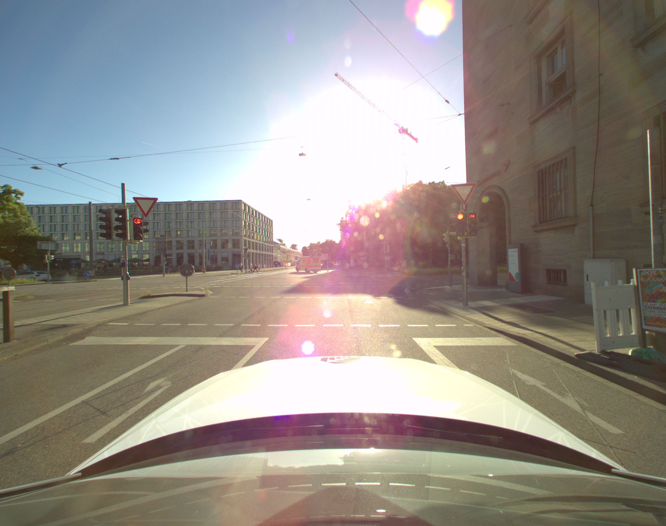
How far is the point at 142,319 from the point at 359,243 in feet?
140

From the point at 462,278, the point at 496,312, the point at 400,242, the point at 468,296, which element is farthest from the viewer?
the point at 400,242

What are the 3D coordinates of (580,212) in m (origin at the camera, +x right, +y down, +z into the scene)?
(7.49, -1.50, 7.68)

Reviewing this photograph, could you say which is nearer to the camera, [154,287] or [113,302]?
[113,302]

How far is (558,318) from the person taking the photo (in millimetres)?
5954

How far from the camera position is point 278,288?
15.5 m

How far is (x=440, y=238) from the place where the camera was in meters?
42.2

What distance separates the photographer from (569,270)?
320 inches

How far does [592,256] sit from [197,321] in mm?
11432

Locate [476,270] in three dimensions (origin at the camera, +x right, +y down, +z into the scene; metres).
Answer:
(7.63, 0.47, 13.66)

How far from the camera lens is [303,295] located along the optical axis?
11952 millimetres

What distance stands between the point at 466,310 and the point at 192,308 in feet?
30.1

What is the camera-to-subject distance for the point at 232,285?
17.2 meters

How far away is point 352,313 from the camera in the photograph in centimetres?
758

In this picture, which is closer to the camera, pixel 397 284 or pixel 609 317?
pixel 609 317

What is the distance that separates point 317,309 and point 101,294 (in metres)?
13.6

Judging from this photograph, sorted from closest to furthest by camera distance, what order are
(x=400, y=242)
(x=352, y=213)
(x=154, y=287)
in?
(x=154, y=287) → (x=400, y=242) → (x=352, y=213)

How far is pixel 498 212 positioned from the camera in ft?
45.0

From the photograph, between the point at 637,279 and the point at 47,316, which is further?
the point at 47,316

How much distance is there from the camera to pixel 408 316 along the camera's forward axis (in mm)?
7327

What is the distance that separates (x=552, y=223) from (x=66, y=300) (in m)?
20.6

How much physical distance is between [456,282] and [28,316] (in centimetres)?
2055

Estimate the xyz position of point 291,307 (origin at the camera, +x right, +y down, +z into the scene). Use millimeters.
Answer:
(-1632, 1602, 8738)
